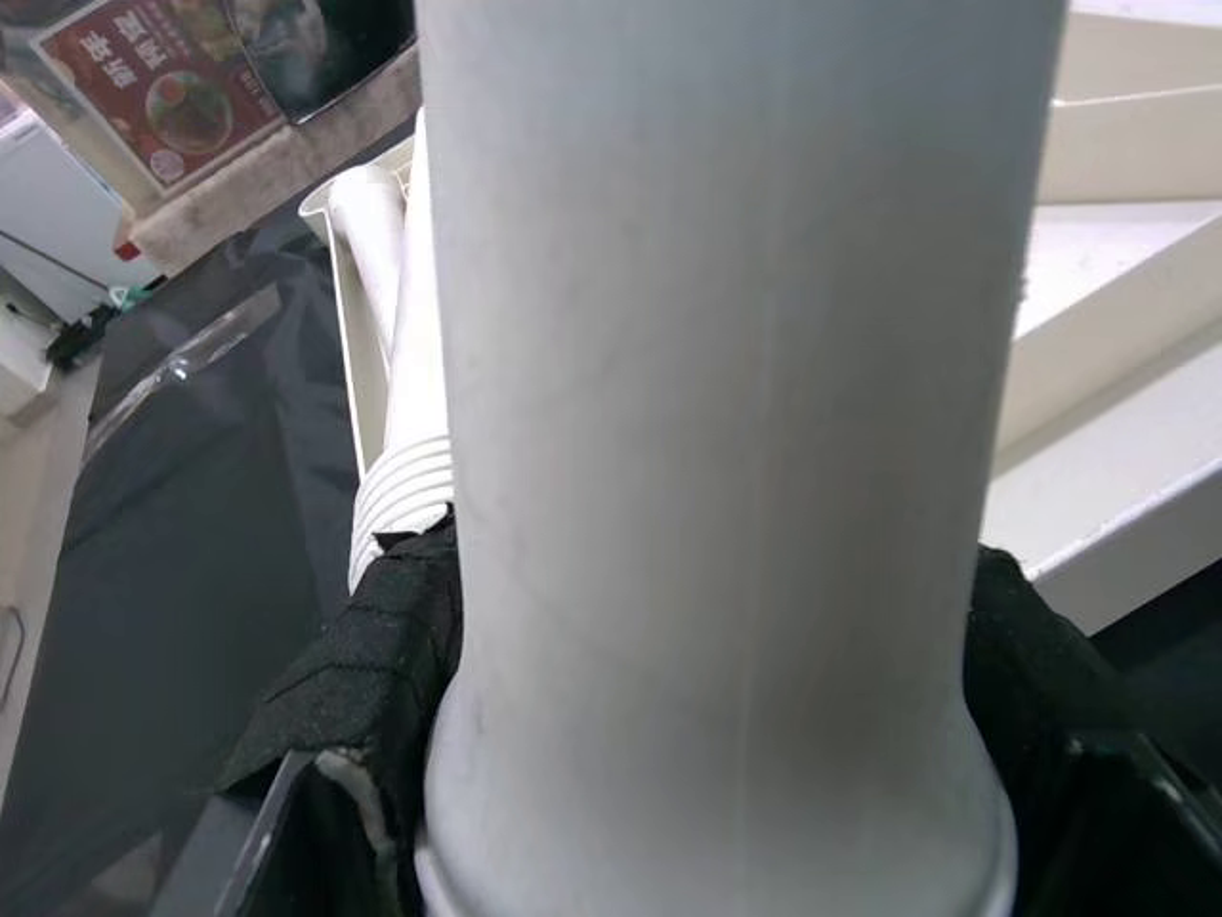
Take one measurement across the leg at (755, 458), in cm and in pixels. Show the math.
Physical size ≈ 4.3 cm
Endpoints: (455, 458), (990, 458)
Size in pixels = 990 − 455 = 535 px
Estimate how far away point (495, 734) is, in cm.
6.0
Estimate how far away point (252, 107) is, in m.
0.974
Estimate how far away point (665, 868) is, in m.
0.058
